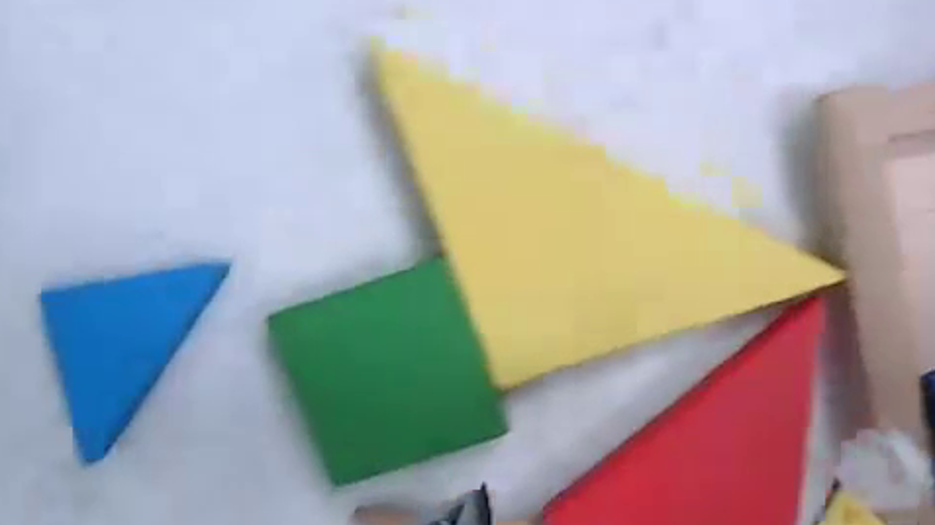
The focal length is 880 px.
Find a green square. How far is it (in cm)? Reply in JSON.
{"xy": [389, 371], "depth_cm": 16.7}
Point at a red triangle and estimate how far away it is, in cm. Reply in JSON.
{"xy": [700, 504], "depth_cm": 17.1}
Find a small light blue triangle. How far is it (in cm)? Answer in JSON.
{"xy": [114, 345], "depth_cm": 16.5}
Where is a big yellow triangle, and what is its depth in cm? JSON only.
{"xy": [563, 255], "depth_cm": 16.6}
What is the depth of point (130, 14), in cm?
16.9
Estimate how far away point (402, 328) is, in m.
0.17
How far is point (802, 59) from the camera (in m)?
0.17
